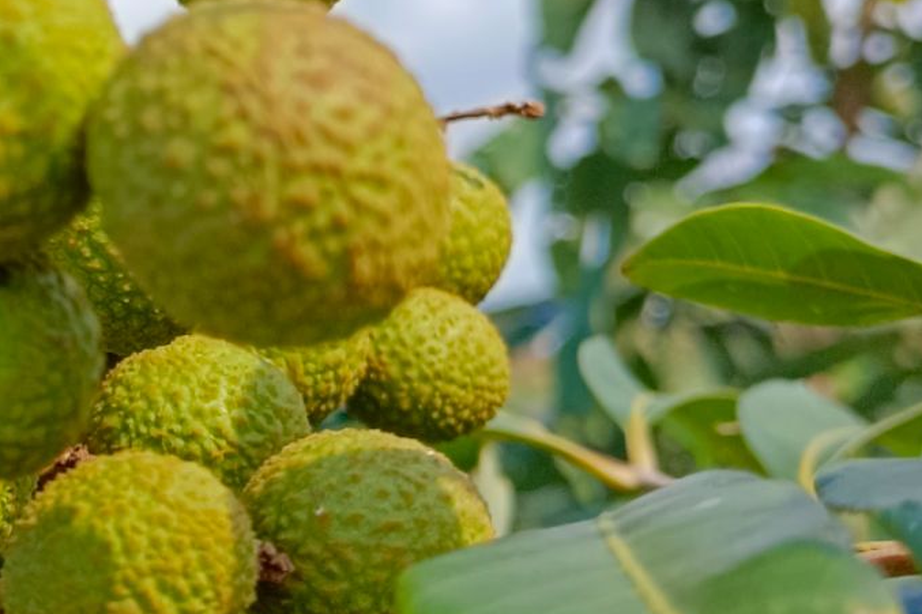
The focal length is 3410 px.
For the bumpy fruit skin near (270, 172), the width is 2.4cm.
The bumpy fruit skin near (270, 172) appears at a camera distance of 22.1cm.
